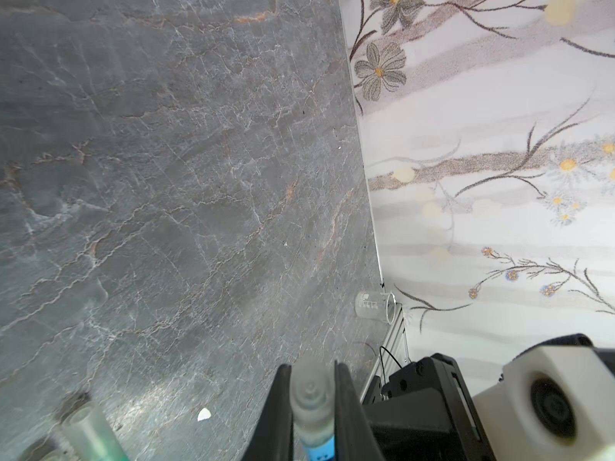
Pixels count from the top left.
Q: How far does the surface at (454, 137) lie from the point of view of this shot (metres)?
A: About 0.491 m
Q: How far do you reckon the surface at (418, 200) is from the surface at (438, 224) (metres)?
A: About 0.067 m
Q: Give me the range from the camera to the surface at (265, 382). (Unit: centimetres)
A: About 26.5 cm
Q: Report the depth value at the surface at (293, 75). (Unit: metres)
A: About 0.324 m
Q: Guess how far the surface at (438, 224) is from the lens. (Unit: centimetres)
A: About 56.0 cm
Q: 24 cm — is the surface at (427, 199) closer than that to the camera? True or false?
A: False
